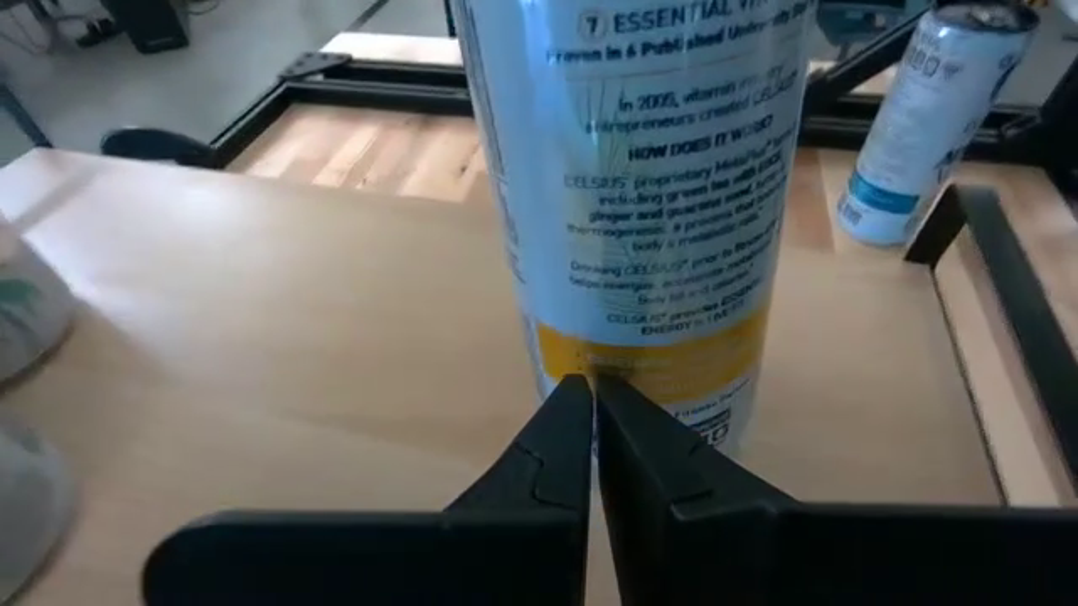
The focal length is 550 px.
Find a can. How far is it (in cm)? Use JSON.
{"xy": [971, 39], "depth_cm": 29.8}
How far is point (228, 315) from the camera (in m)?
0.188
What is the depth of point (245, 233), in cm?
21.9
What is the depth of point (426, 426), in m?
0.157
